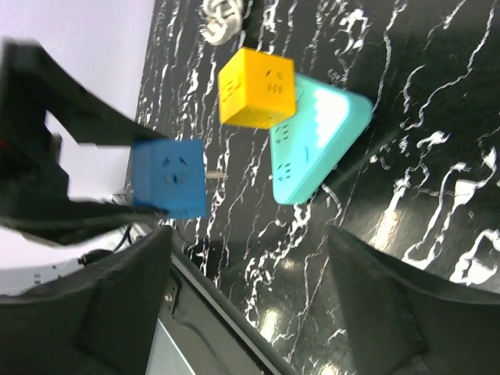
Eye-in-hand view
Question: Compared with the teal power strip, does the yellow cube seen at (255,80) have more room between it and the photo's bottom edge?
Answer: yes

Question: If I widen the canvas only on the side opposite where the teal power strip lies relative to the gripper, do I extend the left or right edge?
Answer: left

